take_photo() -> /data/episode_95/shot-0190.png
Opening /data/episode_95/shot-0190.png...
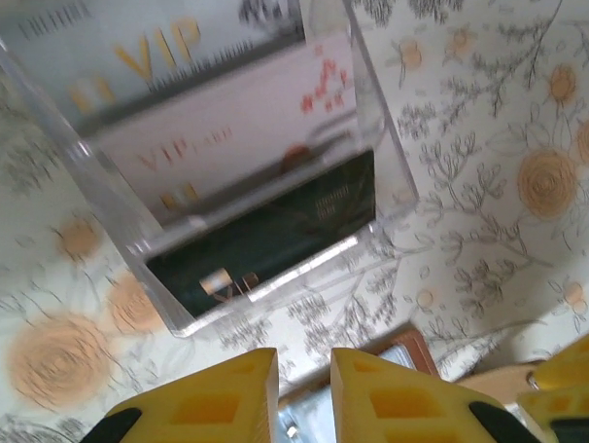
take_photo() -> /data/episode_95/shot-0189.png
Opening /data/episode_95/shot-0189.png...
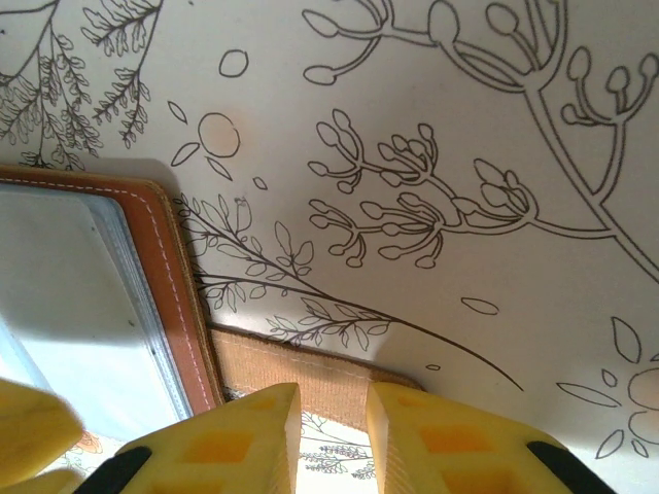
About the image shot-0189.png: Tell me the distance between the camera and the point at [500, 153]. 6.1 cm
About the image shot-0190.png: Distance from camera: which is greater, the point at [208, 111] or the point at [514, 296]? the point at [514, 296]
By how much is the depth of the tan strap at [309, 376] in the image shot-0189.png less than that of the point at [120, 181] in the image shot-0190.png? 2.2 cm
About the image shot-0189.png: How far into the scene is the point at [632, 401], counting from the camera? 7.4 cm
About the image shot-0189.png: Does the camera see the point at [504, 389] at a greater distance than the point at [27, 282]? nope
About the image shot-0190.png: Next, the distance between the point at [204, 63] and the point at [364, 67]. 5.4 cm
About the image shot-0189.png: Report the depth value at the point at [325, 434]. 11.3 cm
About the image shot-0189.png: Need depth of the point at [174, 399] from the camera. 11.7 cm
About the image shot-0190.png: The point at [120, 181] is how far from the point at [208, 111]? 3.7 cm
